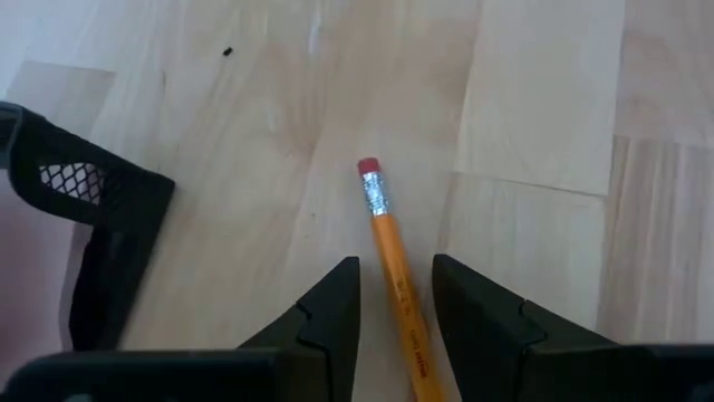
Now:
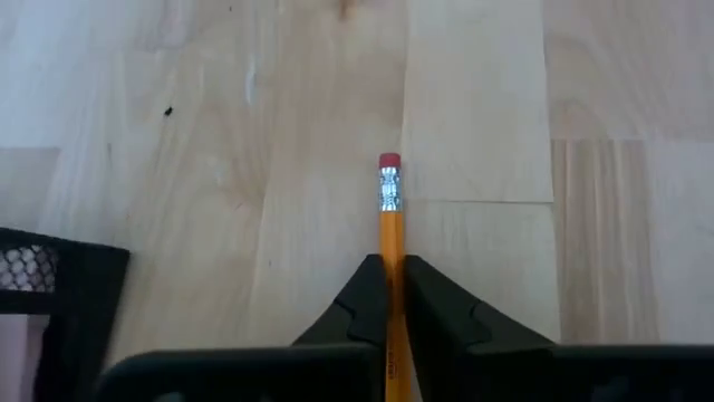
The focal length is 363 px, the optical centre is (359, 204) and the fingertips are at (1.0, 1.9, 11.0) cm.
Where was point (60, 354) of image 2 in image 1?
[100, 267]
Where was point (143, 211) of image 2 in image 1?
[192, 144]
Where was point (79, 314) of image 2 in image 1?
[122, 232]
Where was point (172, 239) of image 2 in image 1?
[218, 176]
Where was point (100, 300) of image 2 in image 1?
[143, 224]
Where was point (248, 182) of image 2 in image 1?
[300, 132]
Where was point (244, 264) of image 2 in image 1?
[287, 212]
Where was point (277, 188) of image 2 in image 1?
[328, 142]
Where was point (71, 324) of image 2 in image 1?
[114, 240]
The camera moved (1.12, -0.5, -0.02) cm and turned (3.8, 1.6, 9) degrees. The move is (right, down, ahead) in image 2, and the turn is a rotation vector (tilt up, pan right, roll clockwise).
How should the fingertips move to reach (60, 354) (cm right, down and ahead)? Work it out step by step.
In image 1: (100, 267)
Lens distortion: small
With the camera's turn undone = (100, 267) rotated by (-3.8, -1.6, -9) degrees = (95, 336)
Parallax in x = 95 - 60 = 35 px
Pixels from centre = 95 - 359 = -264 px
Depth = (focal length * move right - pixels from centre * move ahead) / parallax = (363 * 1.12 - (-264) * (-0.02)) / 35 = (406.56 - 5.28) / 35 = 401.28 / 35 = 11.5 cm
Right of the camera = (x - centre x) * depth / focal length = (60 - 359) * 11.5 / 363 = -9.5 cm
Down from the camera = (y - centre y) * depth / focal length = (354 - 204) * 11.5 / 363 = 4.8 cm
Offset = (right, down, depth) - fingertips = (-9.5, 4.8, 11.5) - (1.0, 1.9, 11.0) = (-10.5, 2.9, 0.5) cm
Is that point where the fingertips would close? no
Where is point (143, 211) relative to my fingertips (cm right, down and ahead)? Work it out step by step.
In image 1: (192, 144)
Lens distortion: small
With the camera's turn undone = (192, 144) rotated by (-3.8, -1.6, -9) degrees = (175, 196)
Parallax in x = 175 - 143 = 32 px
Pixels from centre = 175 - 359 = -184 px
Depth = (focal length * move right - pixels from centre * move ahead) / parallax = (363 * 1.12 - (-184) * (-0.02)) / 32 = (406.56 - 3.68) / 32 = 402.88 / 32 = 12.6 cm
Right of the camera = (x - centre x) * depth / focal length = (143 - 359) * 12.6 / 363 = -7.5 cm
Down from the camera = (y - centre y) * depth / focal length = (211 - 204) * 12.6 / 363 = 0.2 cm
Offset = (right, down, depth) - fingertips = (-7.5, 0.2, 12.6) - (1.0, 1.9, 11.0) = (-8.5, -1.7, 1.6) cm
Is that point where the fingertips would close? no
